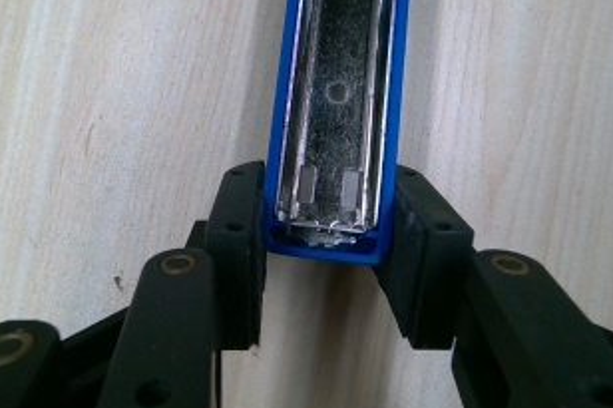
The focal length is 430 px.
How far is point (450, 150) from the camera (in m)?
0.119
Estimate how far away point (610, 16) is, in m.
0.122
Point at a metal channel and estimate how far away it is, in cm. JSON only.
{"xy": [339, 84], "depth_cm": 9.3}
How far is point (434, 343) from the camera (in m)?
0.082
